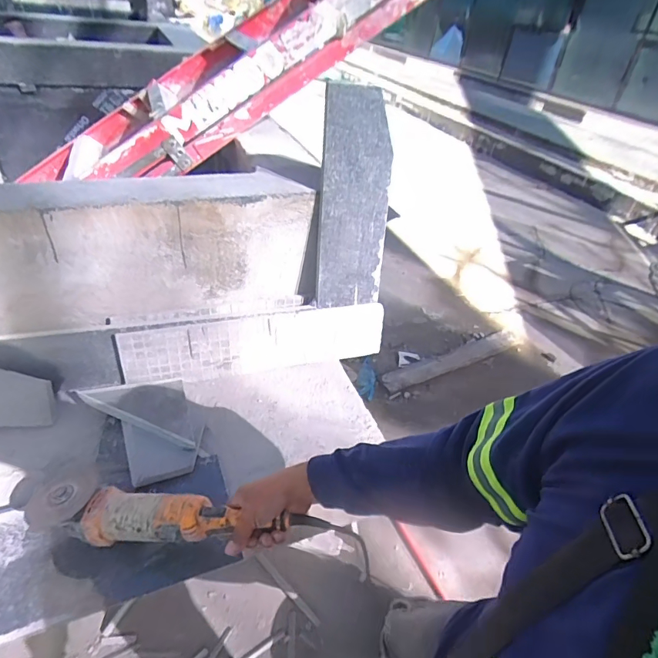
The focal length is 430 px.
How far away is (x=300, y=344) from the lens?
1.04 meters

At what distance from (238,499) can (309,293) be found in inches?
21.09

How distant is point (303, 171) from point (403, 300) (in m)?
1.67

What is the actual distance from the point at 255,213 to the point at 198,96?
1.475ft

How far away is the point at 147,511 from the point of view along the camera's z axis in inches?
24.27

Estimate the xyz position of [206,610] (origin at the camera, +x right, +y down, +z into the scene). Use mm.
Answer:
(-356, 821, 1266)

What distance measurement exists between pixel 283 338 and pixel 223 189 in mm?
351

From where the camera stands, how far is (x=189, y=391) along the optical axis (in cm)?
97.0

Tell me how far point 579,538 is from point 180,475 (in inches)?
26.45

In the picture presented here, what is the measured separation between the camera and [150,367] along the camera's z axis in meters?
0.93

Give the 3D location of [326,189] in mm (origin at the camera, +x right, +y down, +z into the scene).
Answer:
(-6, -288, 893)

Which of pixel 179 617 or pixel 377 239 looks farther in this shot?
pixel 179 617

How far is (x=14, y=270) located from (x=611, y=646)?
95.8 centimetres

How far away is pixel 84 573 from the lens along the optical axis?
0.64 m

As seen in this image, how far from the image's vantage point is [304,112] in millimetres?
1192

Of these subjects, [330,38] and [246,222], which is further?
[330,38]

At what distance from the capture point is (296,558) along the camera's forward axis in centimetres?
140.1

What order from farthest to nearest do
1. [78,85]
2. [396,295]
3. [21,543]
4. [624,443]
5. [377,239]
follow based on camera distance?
[396,295], [78,85], [377,239], [21,543], [624,443]

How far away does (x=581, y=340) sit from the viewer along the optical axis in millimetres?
2560

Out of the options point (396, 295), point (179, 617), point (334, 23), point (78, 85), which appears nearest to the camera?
point (334, 23)

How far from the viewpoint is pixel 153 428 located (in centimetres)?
81.0

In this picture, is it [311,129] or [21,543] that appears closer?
[21,543]

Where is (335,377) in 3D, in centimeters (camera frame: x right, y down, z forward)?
(1.5, 11.3, 102.3)
